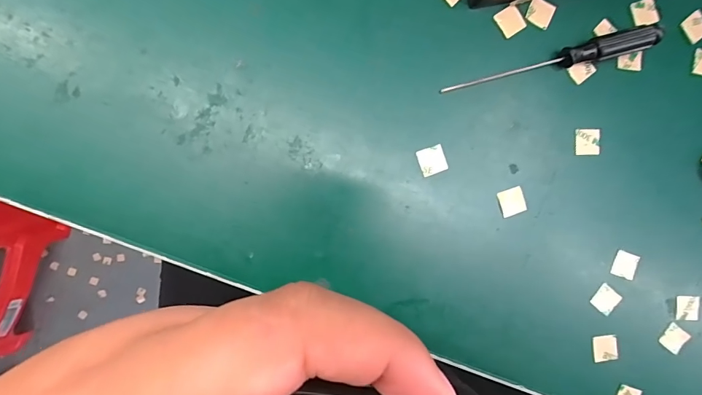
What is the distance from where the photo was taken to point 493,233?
0.801 feet

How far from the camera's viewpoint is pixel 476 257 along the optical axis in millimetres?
243

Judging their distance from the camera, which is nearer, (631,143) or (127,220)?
(127,220)

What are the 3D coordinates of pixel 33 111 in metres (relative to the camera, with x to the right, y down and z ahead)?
(-0.166, -0.045, 0.215)

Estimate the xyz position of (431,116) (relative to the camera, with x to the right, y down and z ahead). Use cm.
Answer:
(4.6, -4.7, 23.9)

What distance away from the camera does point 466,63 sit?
0.239 m

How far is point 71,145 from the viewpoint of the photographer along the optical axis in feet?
0.711

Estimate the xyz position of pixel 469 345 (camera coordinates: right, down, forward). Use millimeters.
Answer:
(70, 88, 246)

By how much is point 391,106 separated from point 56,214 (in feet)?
0.618

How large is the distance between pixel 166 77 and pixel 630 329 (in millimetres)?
309

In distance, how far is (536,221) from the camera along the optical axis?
24.6cm

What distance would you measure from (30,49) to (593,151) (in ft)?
1.043

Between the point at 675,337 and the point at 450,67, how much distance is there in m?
0.217

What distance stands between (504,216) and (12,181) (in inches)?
10.59

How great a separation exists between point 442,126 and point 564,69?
0.082 meters

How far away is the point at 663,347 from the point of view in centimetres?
26.0

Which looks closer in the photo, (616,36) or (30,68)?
(30,68)

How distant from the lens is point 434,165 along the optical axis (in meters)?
0.239

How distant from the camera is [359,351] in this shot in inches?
3.43

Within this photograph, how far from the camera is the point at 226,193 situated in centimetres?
22.6

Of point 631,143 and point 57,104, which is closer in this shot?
point 57,104
